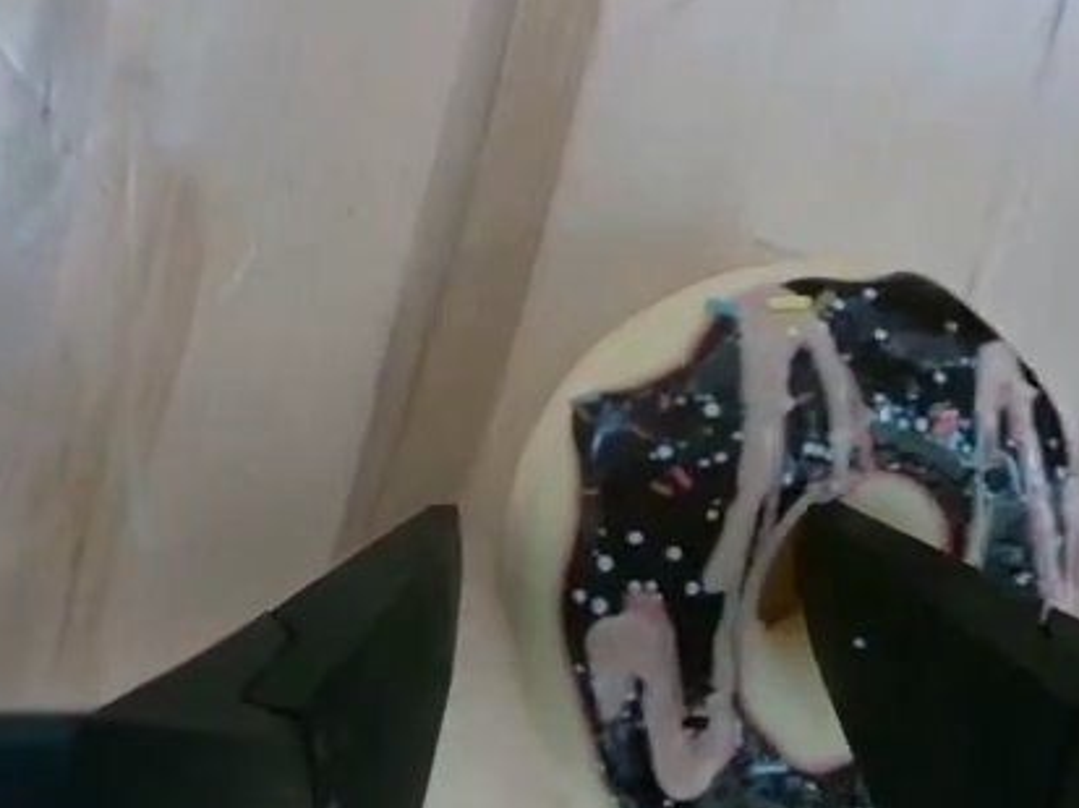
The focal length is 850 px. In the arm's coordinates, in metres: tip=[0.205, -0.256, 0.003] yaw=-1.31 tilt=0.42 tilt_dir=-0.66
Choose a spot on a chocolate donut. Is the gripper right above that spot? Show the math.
Chocolate donut: pixel (620, 668)
Where the gripper would land: (641, 535)
Error right in the image ≈ -0.009 m
Error up in the image ≈ -0.010 m
Image right, in the arm's axes = (cos(yaw), sin(yaw)) = (cos(-1.31), sin(-1.31)) = (0.258, -0.966)
Image up, in the arm's axes = (-sin(yaw), cos(yaw)) = (0.966, 0.258)
Move = error right × image right + error up × image up = -0.009 × (0.258, -0.966) + (-0.010) × (0.966, 0.258) = (-0.012, 0.006) m
Target = tip + move = (0.205, -0.256) + (-0.012, 0.006) = (0.193, -0.250) m
Length of the move = √((-0.012)² + 0.006²) = 0.013 m
Lined up (within 0.02 m)? 0.013 < 0.02, so yes
